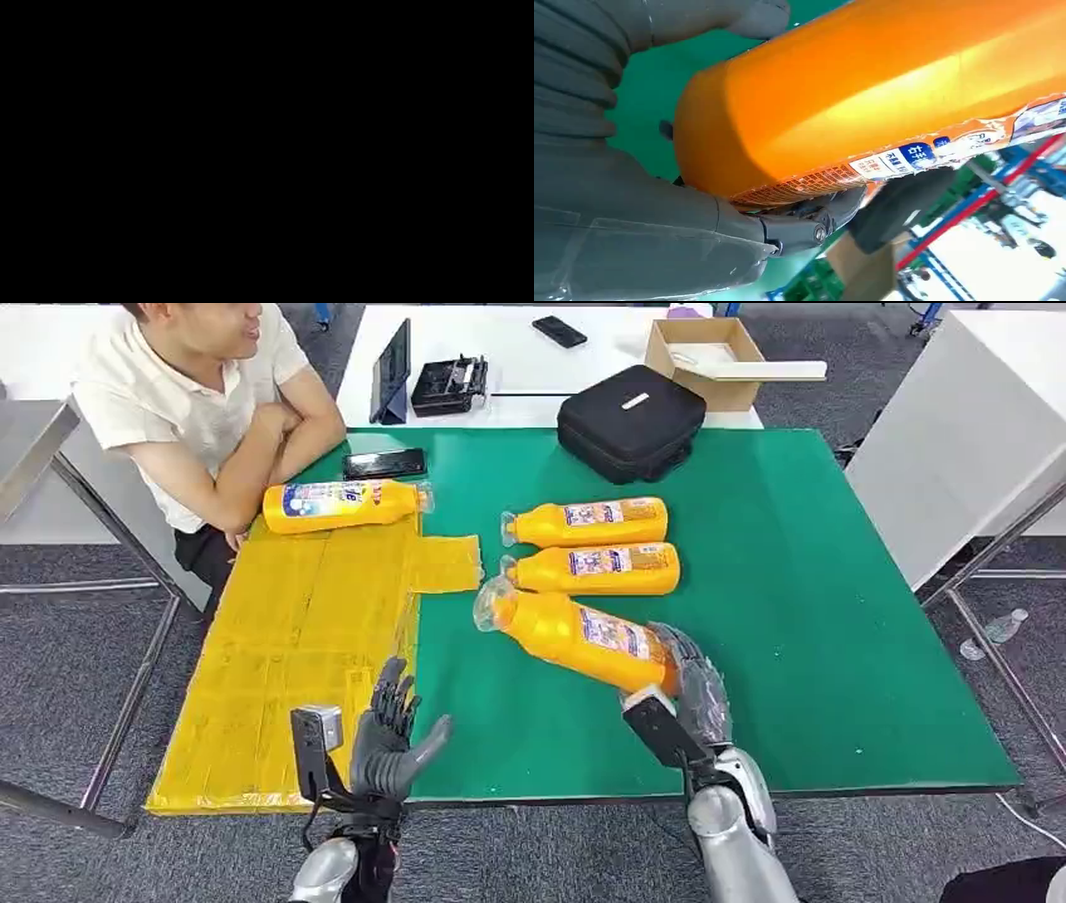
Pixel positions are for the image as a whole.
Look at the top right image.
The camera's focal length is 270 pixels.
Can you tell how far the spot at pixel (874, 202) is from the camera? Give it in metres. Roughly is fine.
0.58 metres

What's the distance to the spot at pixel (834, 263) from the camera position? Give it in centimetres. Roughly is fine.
88 centimetres

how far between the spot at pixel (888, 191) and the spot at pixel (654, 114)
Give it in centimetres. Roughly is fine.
46 centimetres

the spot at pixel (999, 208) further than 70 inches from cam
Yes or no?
yes

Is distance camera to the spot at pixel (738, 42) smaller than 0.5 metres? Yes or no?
yes

